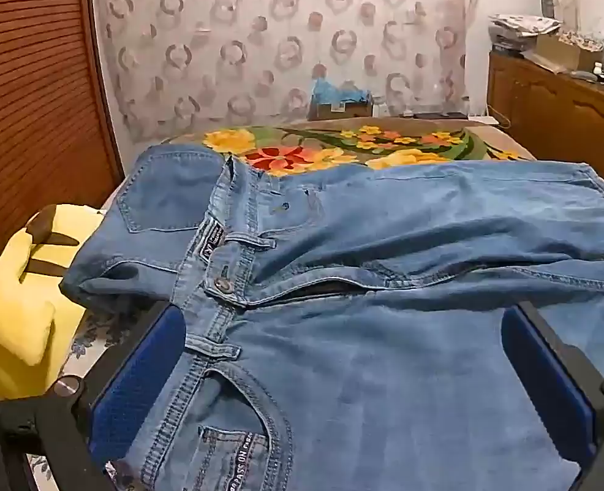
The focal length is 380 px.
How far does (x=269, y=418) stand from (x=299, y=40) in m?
2.041

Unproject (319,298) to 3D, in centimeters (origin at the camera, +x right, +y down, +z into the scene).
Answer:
(1.4, 4.3, 31.1)

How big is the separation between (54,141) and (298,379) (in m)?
0.964

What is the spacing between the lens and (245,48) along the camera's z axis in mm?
1855

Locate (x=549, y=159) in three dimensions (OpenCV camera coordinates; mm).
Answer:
(1260, -418, 1618)

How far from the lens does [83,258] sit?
12.16 inches

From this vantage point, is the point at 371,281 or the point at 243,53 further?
the point at 243,53

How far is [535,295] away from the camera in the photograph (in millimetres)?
285

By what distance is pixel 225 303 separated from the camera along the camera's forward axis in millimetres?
303

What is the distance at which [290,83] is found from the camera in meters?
1.991

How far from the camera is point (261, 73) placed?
1.947 metres

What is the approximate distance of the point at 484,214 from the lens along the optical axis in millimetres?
378

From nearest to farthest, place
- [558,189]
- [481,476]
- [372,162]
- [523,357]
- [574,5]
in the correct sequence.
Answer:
[523,357], [481,476], [558,189], [372,162], [574,5]

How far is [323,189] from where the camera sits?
45.5cm

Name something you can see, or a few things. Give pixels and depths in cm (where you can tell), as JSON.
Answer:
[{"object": "jeans", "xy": [369, 280], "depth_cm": 31.9}, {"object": "yellow cloth", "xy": [21, 311]}]

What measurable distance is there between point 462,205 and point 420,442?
28.2 cm

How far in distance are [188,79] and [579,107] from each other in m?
2.027

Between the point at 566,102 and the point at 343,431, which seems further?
the point at 566,102
